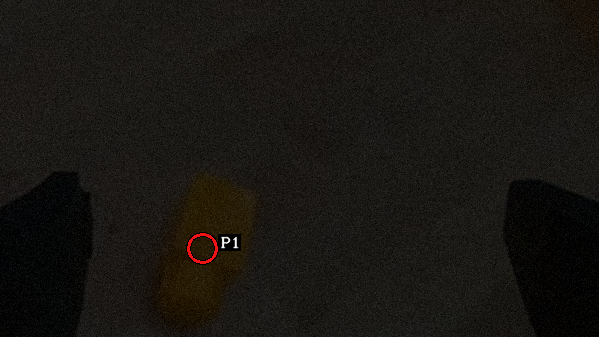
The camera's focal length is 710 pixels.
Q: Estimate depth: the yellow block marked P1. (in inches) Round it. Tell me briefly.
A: Looks like 12in.
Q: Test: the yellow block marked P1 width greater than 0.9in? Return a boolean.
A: True
